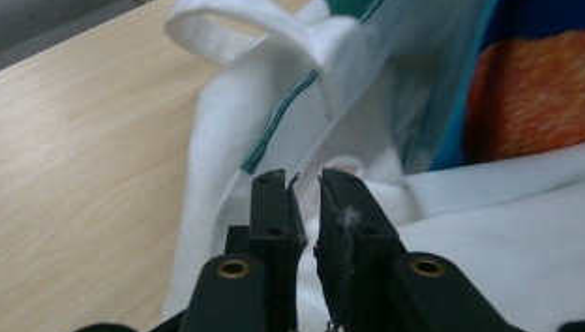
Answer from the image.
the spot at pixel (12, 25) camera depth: 138.6cm.
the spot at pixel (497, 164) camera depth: 15.3cm.
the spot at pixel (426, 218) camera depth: 14.3cm.
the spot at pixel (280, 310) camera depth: 7.7cm.
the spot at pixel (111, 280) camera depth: 18.4cm.
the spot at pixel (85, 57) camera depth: 28.8cm.
